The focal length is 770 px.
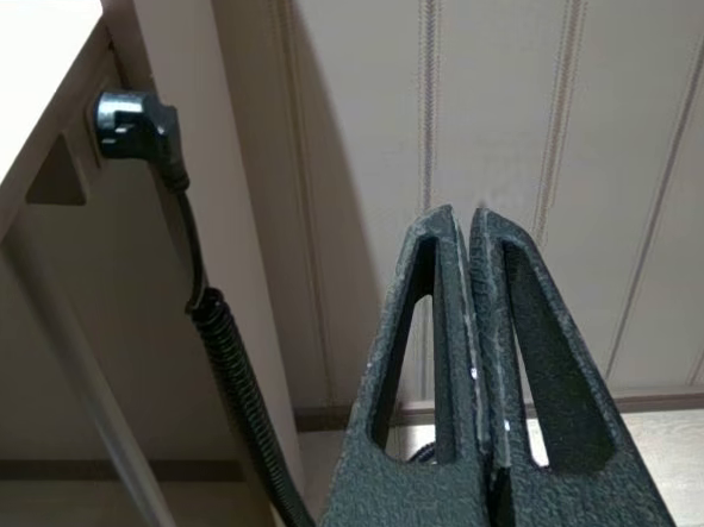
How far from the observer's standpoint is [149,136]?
0.445 m

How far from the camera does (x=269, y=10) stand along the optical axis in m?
0.754

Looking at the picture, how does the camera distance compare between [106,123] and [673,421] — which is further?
[673,421]

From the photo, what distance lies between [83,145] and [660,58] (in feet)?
2.084

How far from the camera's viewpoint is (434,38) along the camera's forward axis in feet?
2.582

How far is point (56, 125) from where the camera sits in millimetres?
391

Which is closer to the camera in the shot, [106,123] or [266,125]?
[106,123]

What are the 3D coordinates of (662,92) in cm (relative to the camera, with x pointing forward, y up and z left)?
(84.9, 19.4, -35.0)

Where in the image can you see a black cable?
(223, 352)

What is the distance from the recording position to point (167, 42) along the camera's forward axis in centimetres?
52.5

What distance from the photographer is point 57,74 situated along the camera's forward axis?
15.85 inches

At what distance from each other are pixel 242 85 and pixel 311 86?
73 millimetres

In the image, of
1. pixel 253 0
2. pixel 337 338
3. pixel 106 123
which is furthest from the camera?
pixel 337 338

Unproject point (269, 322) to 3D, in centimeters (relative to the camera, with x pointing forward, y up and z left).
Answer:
(109.5, -8.2, 11.5)

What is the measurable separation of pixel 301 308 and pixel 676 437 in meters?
0.803

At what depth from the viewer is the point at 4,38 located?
430mm

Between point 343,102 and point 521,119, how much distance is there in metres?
0.206

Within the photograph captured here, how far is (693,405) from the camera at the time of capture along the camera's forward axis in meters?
1.475
